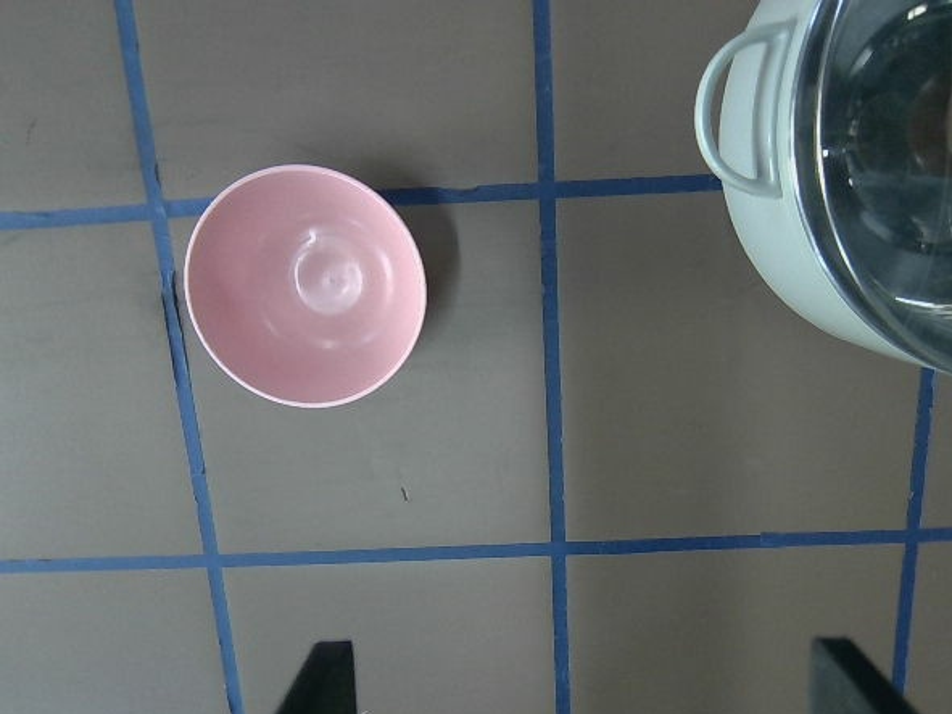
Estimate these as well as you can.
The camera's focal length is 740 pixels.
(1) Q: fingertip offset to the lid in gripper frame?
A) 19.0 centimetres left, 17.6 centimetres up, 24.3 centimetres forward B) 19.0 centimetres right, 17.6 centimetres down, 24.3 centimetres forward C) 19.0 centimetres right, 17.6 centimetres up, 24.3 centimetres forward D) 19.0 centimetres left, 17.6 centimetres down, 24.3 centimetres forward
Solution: C
